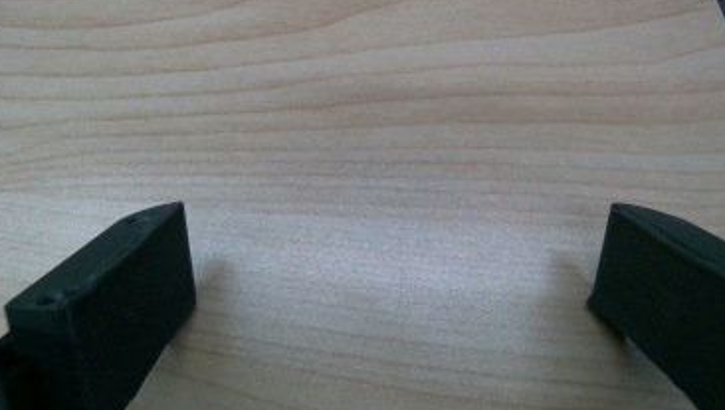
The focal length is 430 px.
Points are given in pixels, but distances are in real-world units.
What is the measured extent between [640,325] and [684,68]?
0.097m

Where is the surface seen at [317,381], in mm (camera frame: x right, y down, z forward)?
(-9, 37, 92)

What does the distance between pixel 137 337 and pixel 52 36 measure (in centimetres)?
11.8

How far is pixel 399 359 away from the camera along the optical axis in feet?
0.309

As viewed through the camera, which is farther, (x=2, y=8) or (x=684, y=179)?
(x=2, y=8)

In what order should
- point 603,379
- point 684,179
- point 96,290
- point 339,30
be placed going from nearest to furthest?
point 96,290, point 603,379, point 684,179, point 339,30

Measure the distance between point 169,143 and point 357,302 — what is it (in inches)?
2.65

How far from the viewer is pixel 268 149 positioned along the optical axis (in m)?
0.116

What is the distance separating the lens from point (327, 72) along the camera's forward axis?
12.8 cm

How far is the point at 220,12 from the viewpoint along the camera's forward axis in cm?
13.8

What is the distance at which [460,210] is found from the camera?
0.359ft

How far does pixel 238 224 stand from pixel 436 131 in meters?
0.059

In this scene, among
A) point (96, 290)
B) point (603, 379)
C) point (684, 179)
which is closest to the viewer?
point (96, 290)

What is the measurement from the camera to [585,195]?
4.40 inches

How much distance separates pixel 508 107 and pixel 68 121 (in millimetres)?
125

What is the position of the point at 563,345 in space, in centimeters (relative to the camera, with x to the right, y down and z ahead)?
(4.4, 3.1, 9.6)

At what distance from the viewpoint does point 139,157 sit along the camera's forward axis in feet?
0.377

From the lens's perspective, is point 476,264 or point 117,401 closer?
point 117,401

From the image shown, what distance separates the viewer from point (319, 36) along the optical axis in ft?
0.440

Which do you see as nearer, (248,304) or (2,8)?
(248,304)

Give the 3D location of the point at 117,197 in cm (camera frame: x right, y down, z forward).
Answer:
(-6.3, -0.2, 11.0)

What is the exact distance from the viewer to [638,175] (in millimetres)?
114

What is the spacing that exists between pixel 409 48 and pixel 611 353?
98 millimetres
